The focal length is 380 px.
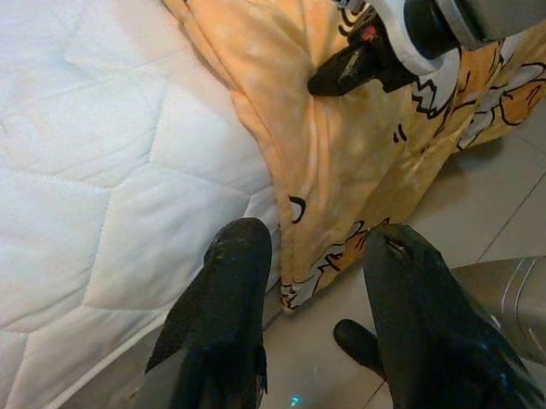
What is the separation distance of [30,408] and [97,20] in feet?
1.05

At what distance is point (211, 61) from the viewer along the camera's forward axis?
316 millimetres

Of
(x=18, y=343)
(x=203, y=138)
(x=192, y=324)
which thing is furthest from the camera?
(x=203, y=138)

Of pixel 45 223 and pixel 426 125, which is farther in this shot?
pixel 426 125

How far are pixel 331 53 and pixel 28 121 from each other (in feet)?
0.86

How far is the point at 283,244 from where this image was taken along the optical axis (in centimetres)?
41.6

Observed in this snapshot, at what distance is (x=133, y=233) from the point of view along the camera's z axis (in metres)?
0.28

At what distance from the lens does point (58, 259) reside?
0.865 feet

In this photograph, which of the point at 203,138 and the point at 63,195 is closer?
the point at 63,195

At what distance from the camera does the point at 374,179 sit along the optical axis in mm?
452

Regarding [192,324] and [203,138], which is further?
[203,138]

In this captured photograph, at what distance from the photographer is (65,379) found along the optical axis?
27.4 centimetres

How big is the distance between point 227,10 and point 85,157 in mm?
161

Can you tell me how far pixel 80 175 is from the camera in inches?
11.12

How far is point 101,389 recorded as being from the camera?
314 millimetres

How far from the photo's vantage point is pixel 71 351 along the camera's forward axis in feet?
0.88

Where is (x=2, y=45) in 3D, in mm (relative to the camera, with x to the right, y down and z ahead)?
(-228, -134, 327)

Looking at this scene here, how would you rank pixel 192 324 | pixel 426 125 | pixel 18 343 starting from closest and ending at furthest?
pixel 192 324, pixel 18 343, pixel 426 125

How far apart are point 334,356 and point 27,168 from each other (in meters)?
0.72

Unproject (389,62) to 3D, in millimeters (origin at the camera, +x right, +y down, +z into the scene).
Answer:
(83, -102, 269)

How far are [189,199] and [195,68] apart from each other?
121 millimetres

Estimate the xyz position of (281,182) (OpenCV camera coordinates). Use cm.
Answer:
(0.8, -2.0, 34.6)

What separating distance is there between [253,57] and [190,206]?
0.432 feet
